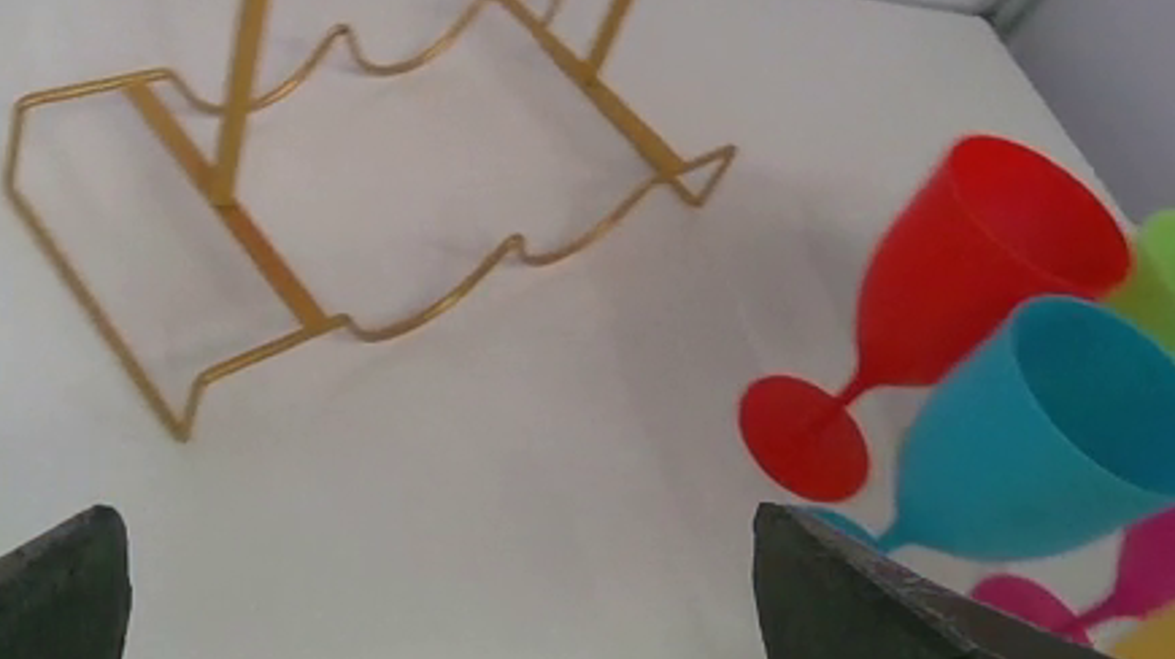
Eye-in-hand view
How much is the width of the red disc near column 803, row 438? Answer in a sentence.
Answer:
The estimated width of the red disc near column 803, row 438 is 4.9cm.
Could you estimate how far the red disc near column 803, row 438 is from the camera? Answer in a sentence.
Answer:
From the lens, the red disc near column 803, row 438 is about 53.0cm away.
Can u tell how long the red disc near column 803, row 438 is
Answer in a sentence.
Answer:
Based on the photo, the length of the red disc near column 803, row 438 is estimated at 7.3cm.
